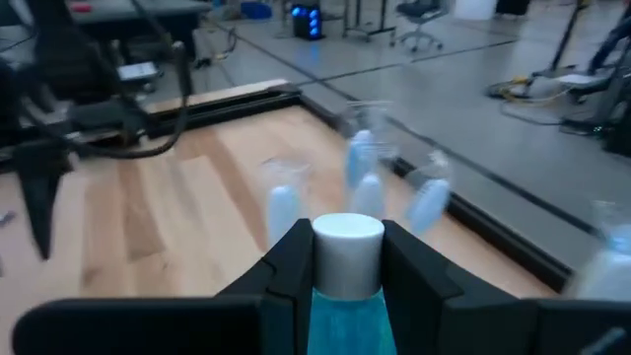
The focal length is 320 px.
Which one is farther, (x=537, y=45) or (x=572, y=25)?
(x=537, y=45)

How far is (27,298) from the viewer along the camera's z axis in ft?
1.01

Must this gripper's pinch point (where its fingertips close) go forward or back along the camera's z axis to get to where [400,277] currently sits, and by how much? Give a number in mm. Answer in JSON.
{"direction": "back", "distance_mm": 30}

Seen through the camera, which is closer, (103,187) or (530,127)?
(103,187)

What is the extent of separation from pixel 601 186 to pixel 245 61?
3640 mm

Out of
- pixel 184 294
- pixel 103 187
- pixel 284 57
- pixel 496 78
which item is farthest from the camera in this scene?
pixel 284 57

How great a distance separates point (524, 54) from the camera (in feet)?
13.41

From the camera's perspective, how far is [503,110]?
2.77 metres

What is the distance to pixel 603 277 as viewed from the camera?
0.10 metres

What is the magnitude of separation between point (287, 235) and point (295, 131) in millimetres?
508

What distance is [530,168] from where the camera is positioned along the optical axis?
2047 millimetres

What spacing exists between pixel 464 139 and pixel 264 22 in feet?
14.85

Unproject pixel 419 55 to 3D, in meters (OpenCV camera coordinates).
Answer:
(1.366, -1.602, 4.167)

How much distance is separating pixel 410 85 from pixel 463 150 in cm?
130.5

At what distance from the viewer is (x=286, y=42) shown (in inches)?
187.39

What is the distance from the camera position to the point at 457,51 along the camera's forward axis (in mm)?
4305

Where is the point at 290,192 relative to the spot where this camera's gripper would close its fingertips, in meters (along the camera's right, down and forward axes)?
(-0.021, -0.012, 0.023)

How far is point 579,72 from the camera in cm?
312.1

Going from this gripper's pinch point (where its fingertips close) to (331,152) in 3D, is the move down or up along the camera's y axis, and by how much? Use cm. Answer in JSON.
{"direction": "up", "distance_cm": 6.1}

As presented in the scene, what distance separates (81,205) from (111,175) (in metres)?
0.07

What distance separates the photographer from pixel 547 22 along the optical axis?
17.164 ft

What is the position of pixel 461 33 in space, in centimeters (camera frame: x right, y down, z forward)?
(230.0, -227.3, 497.1)

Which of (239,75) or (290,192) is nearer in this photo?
(290,192)

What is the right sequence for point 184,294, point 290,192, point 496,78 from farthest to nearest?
point 496,78
point 184,294
point 290,192

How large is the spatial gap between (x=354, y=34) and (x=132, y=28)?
4.75 metres

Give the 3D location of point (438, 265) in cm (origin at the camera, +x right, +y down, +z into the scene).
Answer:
(2.7, 2.0, 7.1)

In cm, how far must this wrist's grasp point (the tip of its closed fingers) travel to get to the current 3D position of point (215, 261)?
27.1
